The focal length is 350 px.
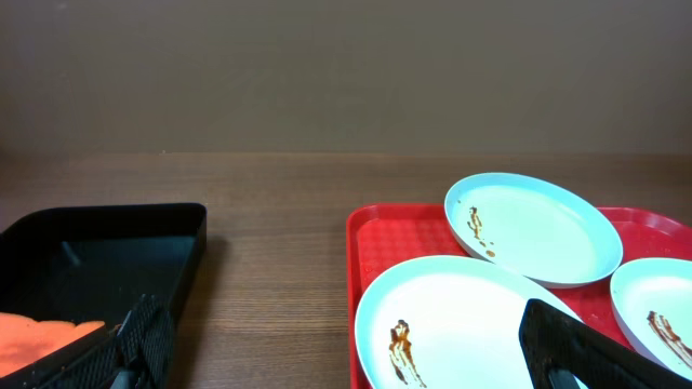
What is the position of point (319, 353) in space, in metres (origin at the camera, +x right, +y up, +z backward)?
(-0.021, -0.125, -0.277)

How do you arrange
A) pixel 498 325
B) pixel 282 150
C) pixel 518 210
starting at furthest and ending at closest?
pixel 282 150 → pixel 518 210 → pixel 498 325

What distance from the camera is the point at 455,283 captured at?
1.090 ft

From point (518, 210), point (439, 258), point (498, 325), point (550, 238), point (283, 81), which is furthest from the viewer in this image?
point (283, 81)

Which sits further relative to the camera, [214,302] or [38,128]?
[38,128]

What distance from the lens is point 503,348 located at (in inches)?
11.07

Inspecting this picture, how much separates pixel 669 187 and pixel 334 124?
1.753 ft

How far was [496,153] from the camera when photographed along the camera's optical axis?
0.63m

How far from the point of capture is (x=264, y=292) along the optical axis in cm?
33.0

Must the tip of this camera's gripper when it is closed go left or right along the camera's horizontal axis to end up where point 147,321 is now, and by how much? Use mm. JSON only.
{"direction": "left", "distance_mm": 47}

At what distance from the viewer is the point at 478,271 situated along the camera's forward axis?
33.4 cm

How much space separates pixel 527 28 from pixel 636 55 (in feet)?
0.64

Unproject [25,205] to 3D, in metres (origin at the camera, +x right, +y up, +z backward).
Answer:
(-0.410, -0.013, -0.444)

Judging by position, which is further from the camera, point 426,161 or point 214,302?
point 426,161

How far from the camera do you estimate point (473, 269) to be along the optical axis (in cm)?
33.6

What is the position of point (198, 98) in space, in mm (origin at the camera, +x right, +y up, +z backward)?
(-238, 156, -562)

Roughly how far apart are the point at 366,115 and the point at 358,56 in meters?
0.09

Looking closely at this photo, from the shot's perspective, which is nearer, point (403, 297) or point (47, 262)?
point (403, 297)

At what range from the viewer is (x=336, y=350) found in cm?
27.9

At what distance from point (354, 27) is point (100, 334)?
1.735 feet

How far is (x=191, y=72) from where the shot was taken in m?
0.54

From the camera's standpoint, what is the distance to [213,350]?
276 millimetres

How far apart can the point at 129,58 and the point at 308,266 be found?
43.4 centimetres

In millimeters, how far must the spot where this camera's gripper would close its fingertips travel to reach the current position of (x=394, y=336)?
211

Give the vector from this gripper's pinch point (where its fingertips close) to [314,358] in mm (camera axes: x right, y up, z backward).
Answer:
(-24, -93, -178)

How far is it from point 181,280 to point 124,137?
1.364 ft

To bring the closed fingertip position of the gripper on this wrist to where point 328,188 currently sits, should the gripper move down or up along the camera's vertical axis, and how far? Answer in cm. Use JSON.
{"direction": "up", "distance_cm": 4.4}
